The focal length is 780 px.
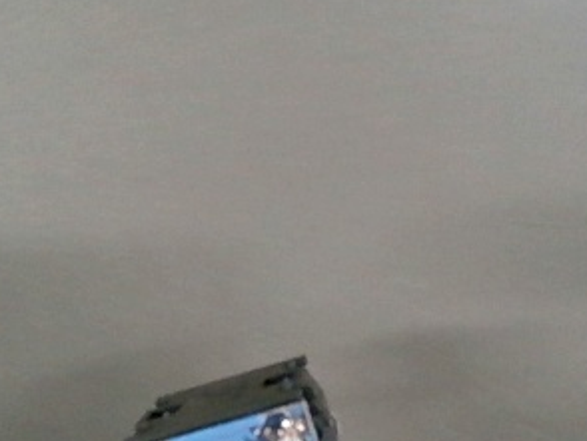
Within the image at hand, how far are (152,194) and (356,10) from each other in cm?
7.9

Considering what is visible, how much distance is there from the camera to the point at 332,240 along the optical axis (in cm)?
23.3

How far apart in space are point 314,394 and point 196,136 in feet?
0.343

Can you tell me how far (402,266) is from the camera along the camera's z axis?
9.23 inches

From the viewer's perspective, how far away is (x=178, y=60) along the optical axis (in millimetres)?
224

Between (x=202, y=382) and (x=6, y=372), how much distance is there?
0.060 metres

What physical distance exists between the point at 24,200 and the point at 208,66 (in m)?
0.067

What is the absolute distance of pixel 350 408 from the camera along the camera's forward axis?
9.50 inches

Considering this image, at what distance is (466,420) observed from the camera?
0.243 metres

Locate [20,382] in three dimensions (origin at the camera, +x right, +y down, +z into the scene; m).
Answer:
(-0.085, 0.050, 0.237)

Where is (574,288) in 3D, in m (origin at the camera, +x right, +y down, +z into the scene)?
(0.087, 0.021, 0.237)

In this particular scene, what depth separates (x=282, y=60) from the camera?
8.83 inches

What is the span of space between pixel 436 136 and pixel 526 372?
3.15 inches

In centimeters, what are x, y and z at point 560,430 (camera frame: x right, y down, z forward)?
(8.6, 6.8, 24.4)

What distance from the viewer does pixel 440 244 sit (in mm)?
234

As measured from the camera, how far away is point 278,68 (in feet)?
0.737

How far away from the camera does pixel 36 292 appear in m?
0.233

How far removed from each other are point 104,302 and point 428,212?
0.101m
